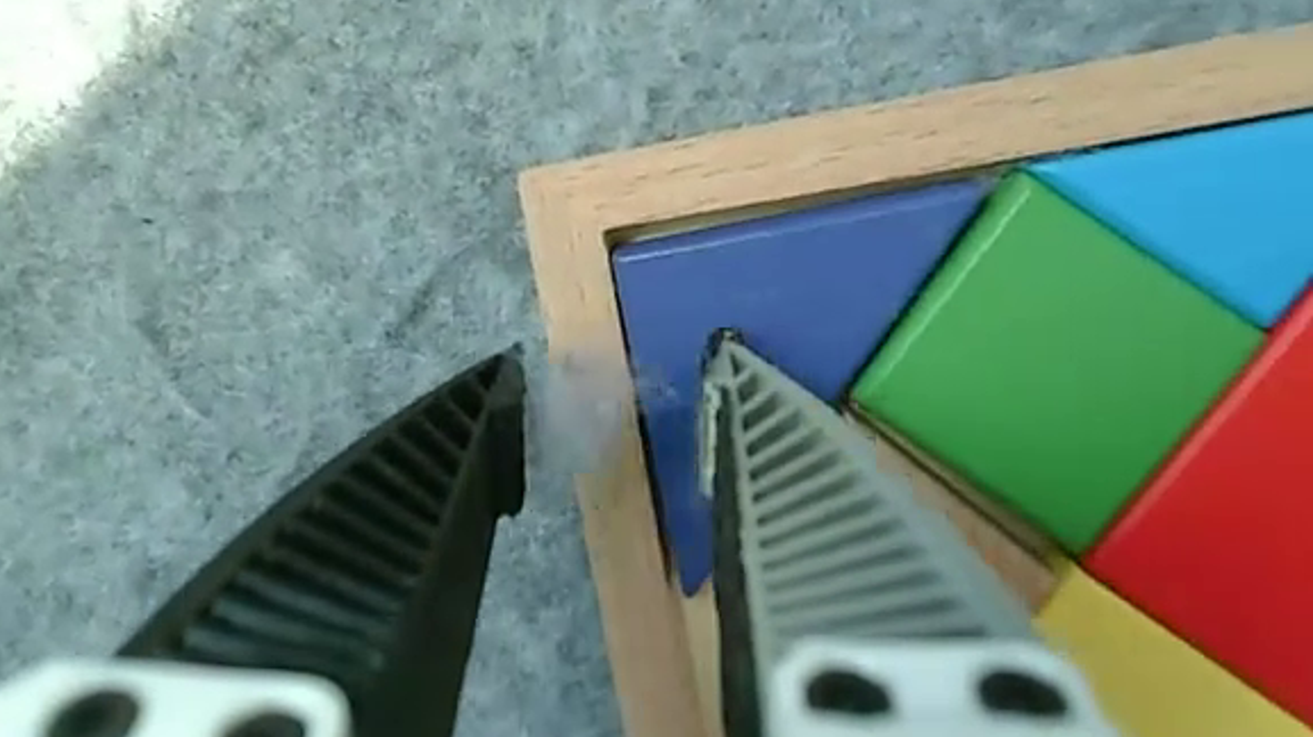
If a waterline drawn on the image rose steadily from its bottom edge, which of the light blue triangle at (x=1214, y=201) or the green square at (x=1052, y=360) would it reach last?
the light blue triangle
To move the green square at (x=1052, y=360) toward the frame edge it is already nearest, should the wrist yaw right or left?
left
